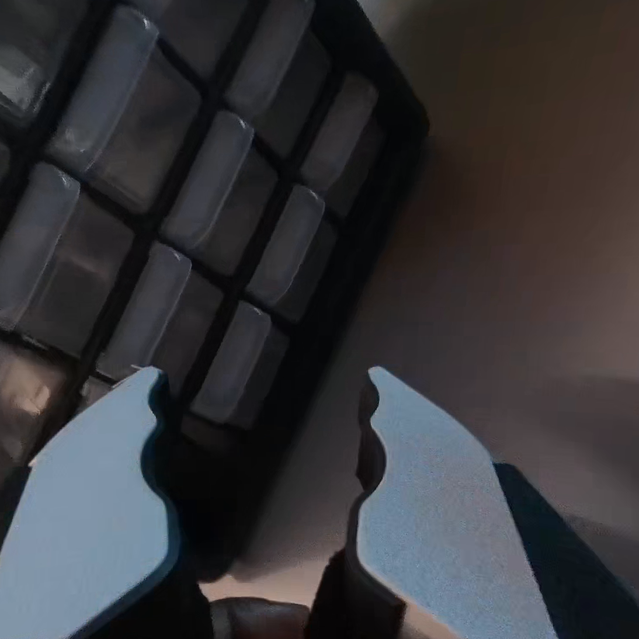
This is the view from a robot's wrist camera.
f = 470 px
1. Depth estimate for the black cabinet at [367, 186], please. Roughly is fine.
about 266 millimetres
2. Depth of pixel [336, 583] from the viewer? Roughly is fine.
about 173 millimetres
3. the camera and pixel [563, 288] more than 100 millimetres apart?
yes
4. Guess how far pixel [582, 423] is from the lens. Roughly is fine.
about 163 millimetres
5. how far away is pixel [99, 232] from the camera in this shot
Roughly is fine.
about 175 millimetres
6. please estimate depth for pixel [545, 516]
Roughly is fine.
about 79 millimetres
